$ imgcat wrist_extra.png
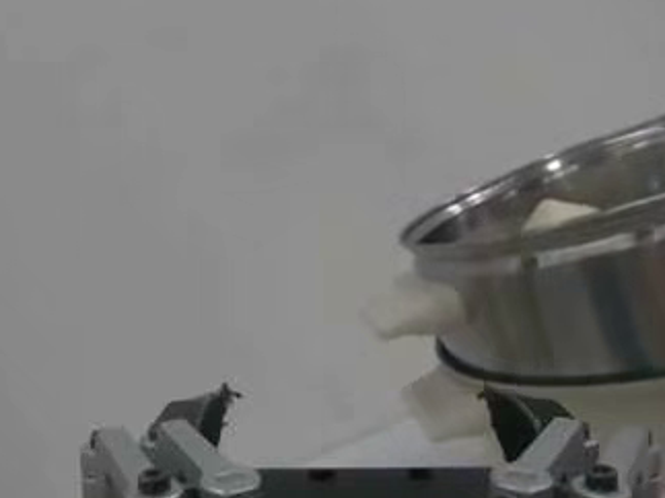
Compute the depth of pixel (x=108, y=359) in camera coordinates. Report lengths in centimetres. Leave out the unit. 62.9
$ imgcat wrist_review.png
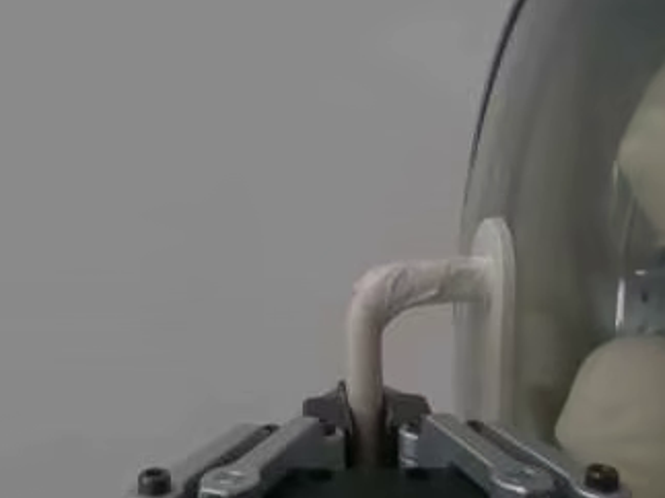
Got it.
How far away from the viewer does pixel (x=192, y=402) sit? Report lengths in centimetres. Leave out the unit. 45.8
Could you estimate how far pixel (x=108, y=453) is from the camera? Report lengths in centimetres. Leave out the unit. 45.3
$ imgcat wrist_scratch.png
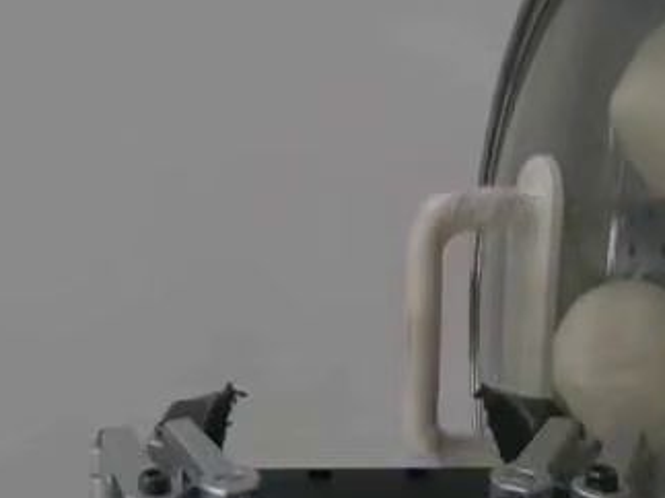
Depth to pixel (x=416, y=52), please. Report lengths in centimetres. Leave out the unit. 51.0
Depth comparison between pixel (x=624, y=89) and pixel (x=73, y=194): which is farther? pixel (x=73, y=194)
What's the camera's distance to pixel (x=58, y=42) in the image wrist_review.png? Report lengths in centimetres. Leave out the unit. 45.9
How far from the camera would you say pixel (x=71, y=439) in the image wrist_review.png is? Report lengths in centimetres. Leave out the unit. 45.1
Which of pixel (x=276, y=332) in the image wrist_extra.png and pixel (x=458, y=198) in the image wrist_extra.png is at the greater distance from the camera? pixel (x=276, y=332) in the image wrist_extra.png
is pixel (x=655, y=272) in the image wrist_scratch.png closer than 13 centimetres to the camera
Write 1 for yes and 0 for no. 0
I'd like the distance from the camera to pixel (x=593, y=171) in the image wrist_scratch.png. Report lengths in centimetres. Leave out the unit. 30.9
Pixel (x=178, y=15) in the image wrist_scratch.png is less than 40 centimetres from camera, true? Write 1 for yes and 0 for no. 0
